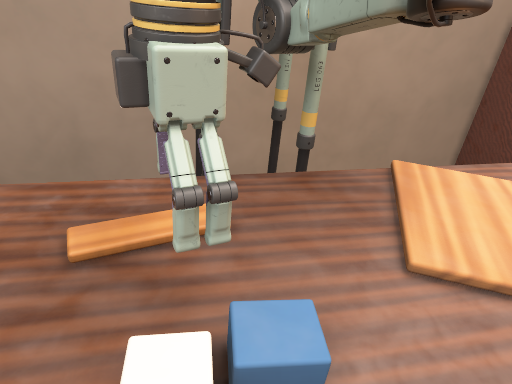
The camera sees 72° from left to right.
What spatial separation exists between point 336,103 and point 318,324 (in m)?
1.870

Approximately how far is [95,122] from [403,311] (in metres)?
1.714

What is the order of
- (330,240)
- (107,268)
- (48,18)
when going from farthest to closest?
1. (48,18)
2. (330,240)
3. (107,268)

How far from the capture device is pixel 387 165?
7.480 ft

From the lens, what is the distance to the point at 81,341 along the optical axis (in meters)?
0.255

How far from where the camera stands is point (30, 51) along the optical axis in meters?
1.479

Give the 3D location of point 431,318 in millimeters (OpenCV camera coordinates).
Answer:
(152, 109, 301)

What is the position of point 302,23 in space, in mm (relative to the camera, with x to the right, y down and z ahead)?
(84, -306, 634)

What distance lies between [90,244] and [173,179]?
0.138 m

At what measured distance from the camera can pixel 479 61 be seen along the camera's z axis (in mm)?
2049

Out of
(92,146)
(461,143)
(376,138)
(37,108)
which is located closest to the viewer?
(37,108)

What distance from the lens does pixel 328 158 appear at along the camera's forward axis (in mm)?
2137

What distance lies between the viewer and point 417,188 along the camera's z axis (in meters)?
0.477

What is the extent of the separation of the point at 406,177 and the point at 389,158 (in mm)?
1875

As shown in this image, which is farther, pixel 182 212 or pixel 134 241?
pixel 134 241

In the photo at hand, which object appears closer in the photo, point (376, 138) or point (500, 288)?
point (500, 288)

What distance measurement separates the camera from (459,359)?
26.9 cm

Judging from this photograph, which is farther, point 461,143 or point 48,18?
point 461,143

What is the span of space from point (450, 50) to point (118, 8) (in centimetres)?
174.7

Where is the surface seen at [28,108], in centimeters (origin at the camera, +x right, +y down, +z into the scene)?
(-103.5, -38.0, 158.8)

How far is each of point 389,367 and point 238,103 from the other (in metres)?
1.680

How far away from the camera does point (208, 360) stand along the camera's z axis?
0.202 meters

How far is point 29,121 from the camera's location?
1.617 meters
